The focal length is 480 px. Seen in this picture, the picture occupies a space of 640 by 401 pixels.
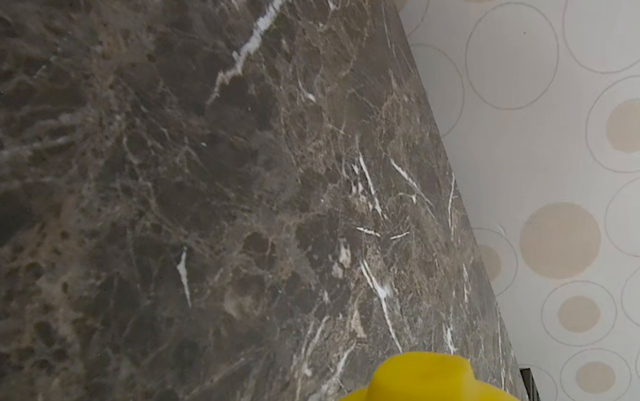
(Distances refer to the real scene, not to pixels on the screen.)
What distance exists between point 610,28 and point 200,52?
0.465m

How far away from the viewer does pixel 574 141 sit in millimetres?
538

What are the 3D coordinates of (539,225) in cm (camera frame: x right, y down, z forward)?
(28.6, 2.7, 58.5)

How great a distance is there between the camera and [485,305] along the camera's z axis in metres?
0.514

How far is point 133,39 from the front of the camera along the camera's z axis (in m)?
0.185

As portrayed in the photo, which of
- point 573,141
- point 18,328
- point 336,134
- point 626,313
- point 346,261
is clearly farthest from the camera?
point 626,313

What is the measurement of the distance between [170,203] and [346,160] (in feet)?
0.470

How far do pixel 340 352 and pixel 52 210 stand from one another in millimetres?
133

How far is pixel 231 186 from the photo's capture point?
0.202 m

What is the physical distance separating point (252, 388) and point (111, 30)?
0.116 metres

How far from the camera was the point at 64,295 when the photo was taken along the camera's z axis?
0.444ft

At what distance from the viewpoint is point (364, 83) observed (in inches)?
14.36

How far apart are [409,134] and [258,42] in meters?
0.203

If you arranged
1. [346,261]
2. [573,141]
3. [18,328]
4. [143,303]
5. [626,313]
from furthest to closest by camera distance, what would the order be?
[626,313] → [573,141] → [346,261] → [143,303] → [18,328]

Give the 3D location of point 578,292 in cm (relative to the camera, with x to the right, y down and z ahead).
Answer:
(35.3, 11.4, 59.4)

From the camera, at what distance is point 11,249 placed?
130 mm

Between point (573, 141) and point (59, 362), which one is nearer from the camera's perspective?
point (59, 362)

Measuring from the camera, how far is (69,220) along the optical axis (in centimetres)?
14.4

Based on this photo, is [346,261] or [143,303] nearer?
[143,303]

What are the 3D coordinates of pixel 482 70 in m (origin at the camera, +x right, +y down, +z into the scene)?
(0.189, -0.140, 0.554)

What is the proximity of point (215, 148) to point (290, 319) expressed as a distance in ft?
0.225

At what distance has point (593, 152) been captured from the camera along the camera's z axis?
1.750ft

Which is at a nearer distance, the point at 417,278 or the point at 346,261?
the point at 346,261
